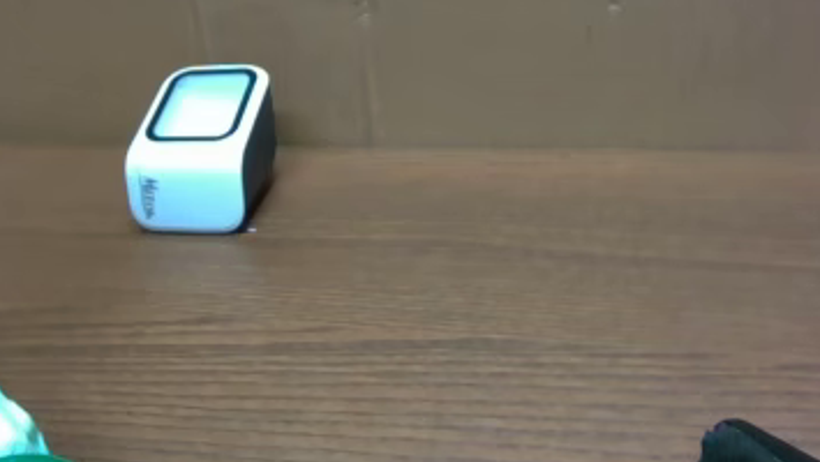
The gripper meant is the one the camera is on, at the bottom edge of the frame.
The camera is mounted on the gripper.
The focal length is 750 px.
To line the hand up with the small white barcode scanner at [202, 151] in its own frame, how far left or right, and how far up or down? The gripper should go 0.100 metres to the left and 0.127 metres down.
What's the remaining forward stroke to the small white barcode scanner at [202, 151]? 0.410 metres or so.
